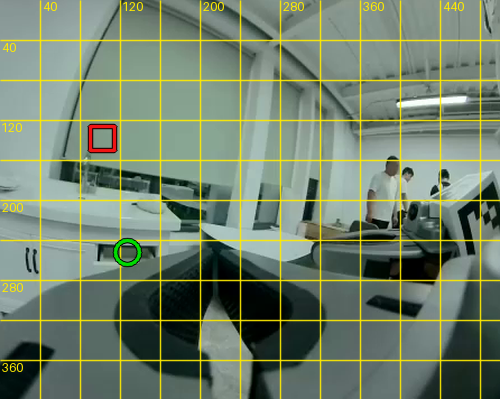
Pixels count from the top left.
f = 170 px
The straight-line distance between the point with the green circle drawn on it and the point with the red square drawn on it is 86.1 cm.
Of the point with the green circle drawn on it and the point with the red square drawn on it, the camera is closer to the point with the green circle drawn on it.
